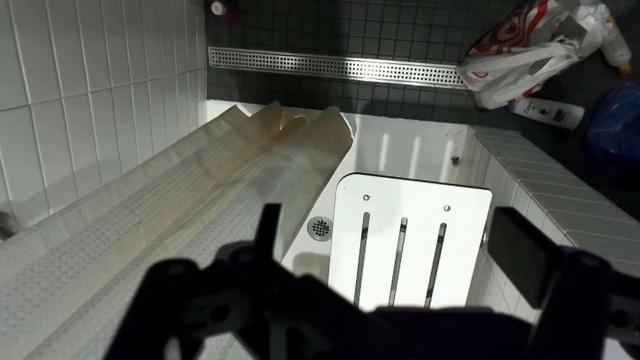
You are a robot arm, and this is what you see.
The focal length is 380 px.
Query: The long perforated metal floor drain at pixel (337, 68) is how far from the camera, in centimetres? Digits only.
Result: 125.9
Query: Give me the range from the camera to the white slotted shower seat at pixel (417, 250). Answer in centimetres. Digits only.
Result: 93.7
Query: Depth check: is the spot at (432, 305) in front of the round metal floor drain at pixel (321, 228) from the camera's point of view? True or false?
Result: True
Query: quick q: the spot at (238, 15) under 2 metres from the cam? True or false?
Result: True
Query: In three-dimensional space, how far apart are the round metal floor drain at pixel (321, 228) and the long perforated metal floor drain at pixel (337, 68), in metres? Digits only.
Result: 0.647
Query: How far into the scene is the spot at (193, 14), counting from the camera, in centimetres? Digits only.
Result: 122.6
